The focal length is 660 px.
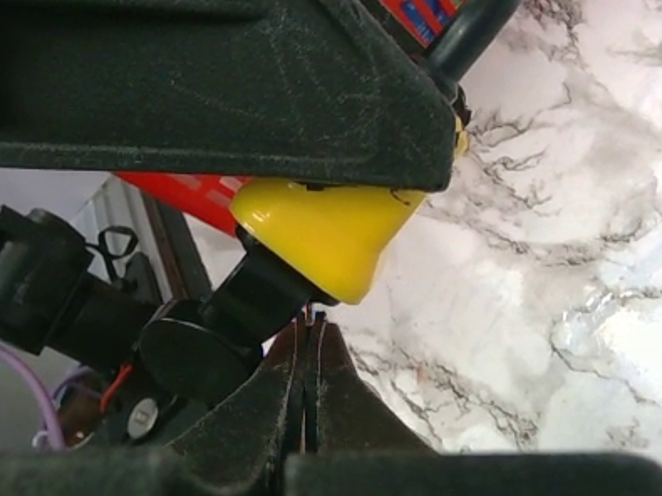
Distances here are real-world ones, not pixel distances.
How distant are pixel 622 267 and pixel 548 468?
0.927 ft

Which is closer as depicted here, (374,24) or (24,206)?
(374,24)

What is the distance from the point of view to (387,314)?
0.367 metres

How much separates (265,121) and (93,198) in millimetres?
712

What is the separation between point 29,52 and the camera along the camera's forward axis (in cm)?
9.7

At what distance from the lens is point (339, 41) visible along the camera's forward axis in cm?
9.3

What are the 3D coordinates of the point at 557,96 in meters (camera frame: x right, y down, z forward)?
(0.128, -0.086, 0.371)

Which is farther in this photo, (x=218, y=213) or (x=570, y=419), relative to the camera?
(x=218, y=213)

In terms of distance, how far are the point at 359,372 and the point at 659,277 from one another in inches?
6.22

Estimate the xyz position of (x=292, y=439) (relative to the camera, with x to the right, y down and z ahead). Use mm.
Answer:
(-5, 25, 85)

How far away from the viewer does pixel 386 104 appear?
9.4 cm

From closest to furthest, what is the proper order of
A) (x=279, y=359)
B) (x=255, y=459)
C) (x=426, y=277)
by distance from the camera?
(x=255, y=459) < (x=279, y=359) < (x=426, y=277)

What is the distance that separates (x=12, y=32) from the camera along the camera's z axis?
0.316ft

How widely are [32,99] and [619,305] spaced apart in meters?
0.253

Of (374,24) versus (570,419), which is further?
(570,419)

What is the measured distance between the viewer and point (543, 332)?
0.299 metres

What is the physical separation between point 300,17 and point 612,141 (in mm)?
280

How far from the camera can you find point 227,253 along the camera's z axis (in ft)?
1.673

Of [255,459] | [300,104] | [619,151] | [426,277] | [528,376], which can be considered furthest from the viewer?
[426,277]

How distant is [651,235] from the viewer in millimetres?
289

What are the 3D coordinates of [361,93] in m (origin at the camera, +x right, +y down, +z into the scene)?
(0.004, -0.022, 0.094)

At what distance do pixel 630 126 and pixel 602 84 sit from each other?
0.038m

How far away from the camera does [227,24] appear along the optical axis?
9.4 cm
